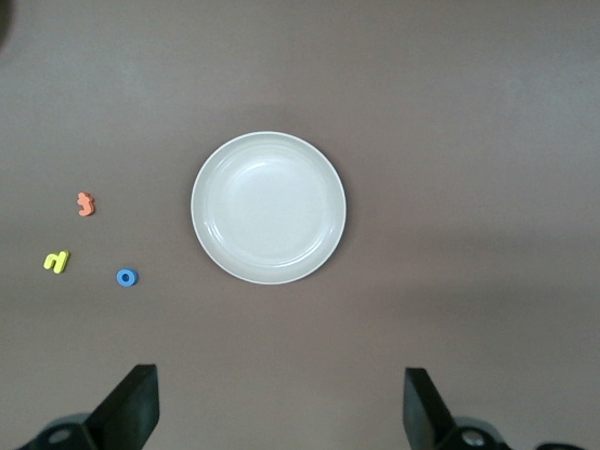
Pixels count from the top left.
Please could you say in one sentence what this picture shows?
The picture shows an empty pale plate and three small colourful character-shaped pieces on a plain surface, with a dark gripper at the bottom edge.
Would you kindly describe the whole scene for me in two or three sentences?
A round, pale plate sits empty on a plain grey-brown surface. To its left are three small colourful pieces, one orange, one yellow and one blue, shaped like letters or similar characters. Two dark gripper fingers reach in from the bottom edge of the view.
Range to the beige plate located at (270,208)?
0.556m
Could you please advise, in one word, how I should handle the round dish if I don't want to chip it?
Gently
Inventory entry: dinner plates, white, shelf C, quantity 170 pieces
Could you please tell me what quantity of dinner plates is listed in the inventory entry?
The entry lists 170 pieces.
